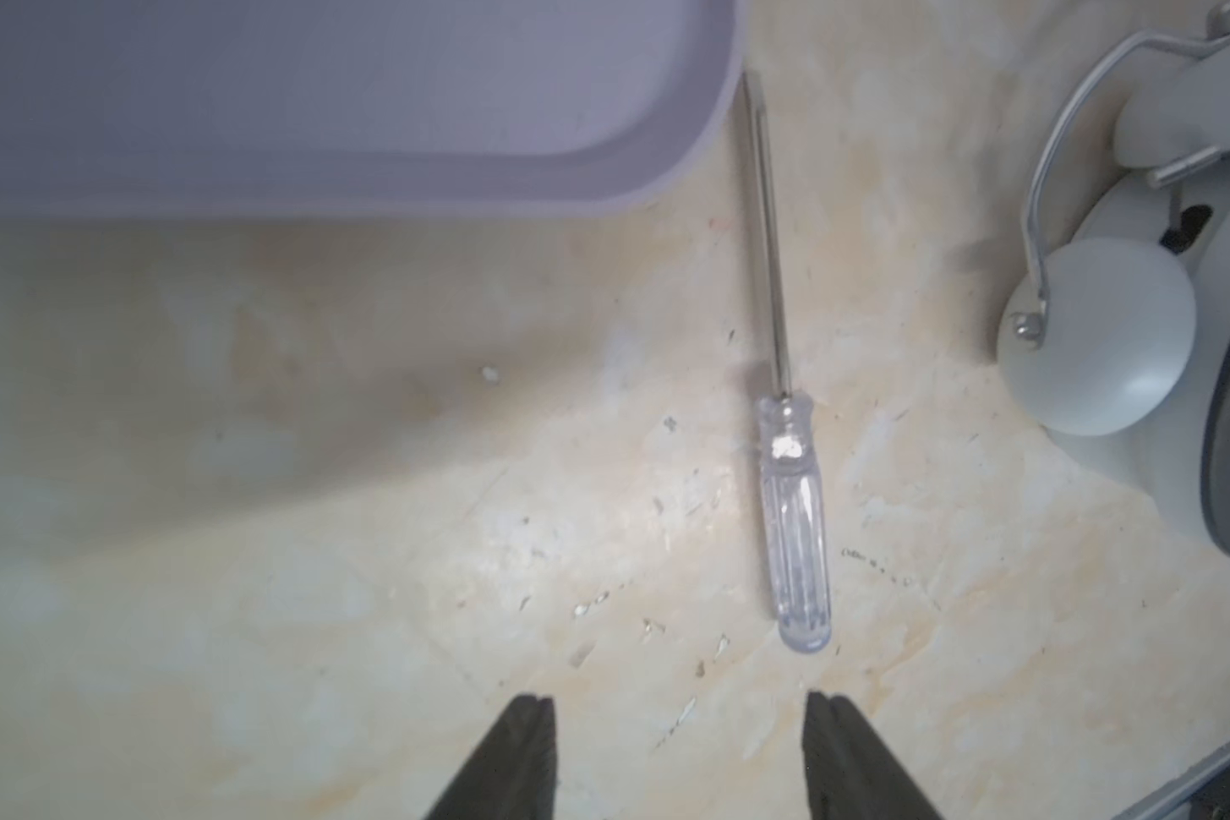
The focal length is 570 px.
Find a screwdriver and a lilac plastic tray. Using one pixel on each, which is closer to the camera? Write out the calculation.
Screwdriver: at (789, 467), depth ~ 15.4 cm
Lilac plastic tray: at (129, 34), depth ~ 8.4 cm
Comparison: 8.4 < 15.4
Closer: lilac plastic tray
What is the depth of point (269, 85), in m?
0.091
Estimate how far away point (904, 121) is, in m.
0.141
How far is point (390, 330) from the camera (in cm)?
11.3
